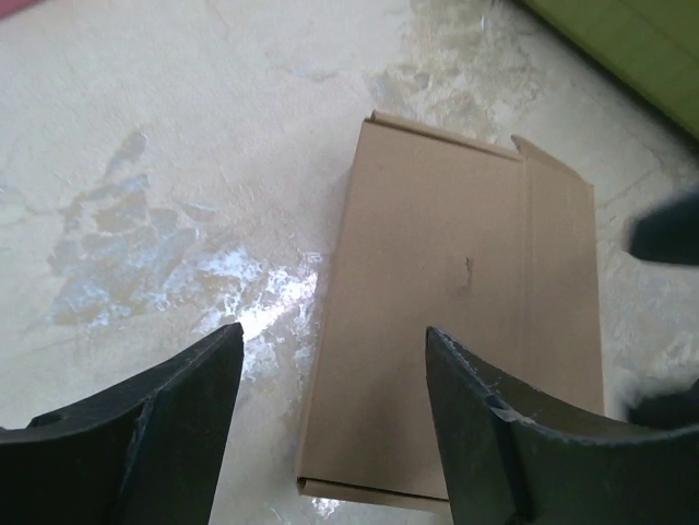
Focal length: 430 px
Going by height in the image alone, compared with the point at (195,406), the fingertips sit higher.
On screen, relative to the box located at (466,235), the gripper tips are lower.
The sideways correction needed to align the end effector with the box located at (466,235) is 6.3 cm to the right.
